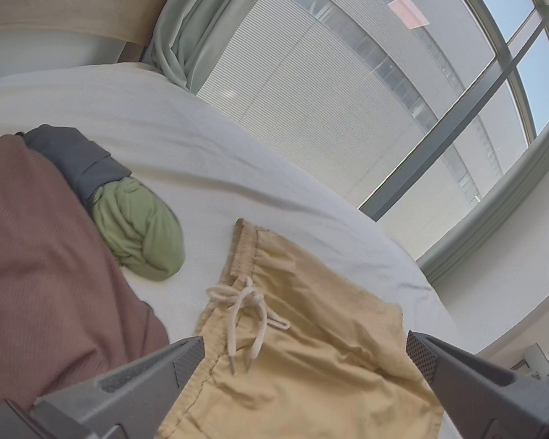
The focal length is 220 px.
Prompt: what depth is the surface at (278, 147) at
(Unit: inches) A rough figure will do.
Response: 48 in

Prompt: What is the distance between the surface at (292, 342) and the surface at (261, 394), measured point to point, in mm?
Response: 72 mm

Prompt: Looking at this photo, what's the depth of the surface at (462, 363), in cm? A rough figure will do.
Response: 5 cm

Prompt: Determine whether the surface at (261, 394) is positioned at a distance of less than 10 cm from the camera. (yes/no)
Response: no

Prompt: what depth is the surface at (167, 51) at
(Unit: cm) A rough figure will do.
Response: 74 cm

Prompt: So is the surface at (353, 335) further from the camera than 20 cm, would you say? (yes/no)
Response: yes

